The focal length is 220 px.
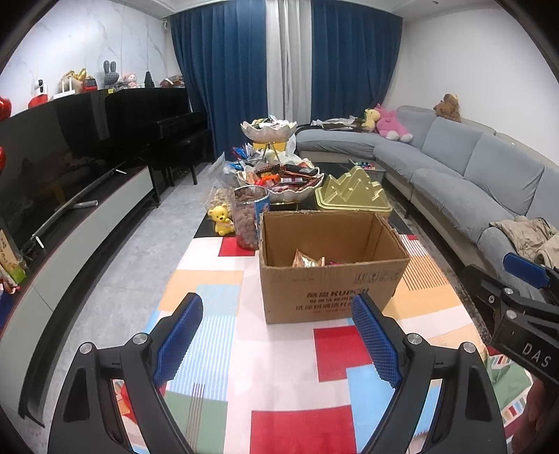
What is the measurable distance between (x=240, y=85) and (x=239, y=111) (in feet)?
1.124

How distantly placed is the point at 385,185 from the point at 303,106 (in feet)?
4.666

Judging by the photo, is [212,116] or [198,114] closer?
[198,114]

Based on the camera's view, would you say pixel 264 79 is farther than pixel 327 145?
Yes

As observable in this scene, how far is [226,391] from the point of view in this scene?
26.4 cm

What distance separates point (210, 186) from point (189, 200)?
1260 mm

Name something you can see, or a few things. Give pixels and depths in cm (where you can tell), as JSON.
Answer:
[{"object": "gold snack packet", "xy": [307, 260], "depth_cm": 42.9}, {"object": "TV cabinet", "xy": [70, 224]}, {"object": "open cardboard box", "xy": [332, 276], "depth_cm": 29.1}]

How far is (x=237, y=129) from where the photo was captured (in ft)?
7.795

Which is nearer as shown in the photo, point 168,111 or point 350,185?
point 350,185

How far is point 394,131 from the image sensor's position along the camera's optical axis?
6.123 ft

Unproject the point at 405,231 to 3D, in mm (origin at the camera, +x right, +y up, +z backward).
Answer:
(411, 20, -598)

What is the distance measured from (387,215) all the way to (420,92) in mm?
2609

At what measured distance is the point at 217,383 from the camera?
0.903ft

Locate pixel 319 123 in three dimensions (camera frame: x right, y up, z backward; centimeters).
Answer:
(45.0, 119.7, -200.4)

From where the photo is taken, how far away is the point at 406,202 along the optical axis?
1443 mm

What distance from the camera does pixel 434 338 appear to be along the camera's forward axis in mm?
303

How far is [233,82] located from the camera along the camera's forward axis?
204.4 cm

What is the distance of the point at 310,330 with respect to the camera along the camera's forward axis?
1.174 feet
